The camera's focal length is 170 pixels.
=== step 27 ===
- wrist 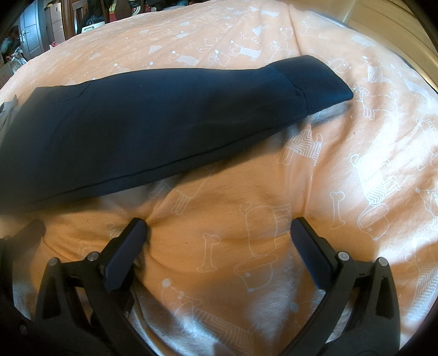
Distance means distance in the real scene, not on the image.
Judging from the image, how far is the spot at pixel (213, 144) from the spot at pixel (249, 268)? about 9.2cm
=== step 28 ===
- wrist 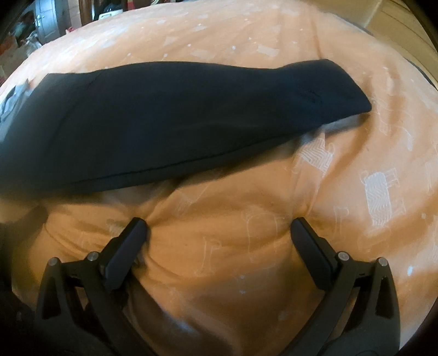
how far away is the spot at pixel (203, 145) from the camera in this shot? about 11.6cm
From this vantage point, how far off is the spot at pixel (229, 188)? about 11.7cm
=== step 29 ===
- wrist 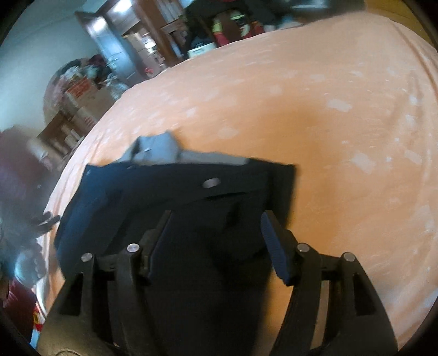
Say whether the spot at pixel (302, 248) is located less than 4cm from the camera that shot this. no
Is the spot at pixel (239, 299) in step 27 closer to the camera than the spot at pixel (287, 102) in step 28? yes
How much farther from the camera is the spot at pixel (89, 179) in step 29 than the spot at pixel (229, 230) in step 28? 27.3cm
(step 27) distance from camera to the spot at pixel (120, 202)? about 12.1cm
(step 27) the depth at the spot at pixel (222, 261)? about 10.6cm
